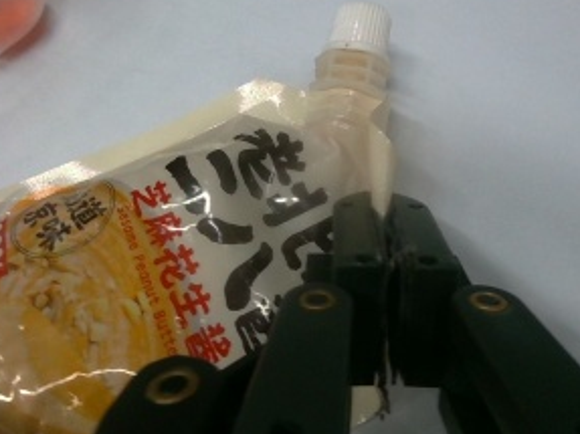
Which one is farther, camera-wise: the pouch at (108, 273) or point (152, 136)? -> point (152, 136)
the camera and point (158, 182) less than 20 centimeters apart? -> yes
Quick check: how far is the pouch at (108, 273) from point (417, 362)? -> approximately 6.9 centimeters
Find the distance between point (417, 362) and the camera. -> approximately 7.4 centimeters
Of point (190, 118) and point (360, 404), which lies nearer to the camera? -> point (360, 404)
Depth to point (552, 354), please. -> approximately 5.6 centimeters
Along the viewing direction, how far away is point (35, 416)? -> approximately 9.1 centimeters
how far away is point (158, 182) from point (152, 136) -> approximately 3.0 centimeters
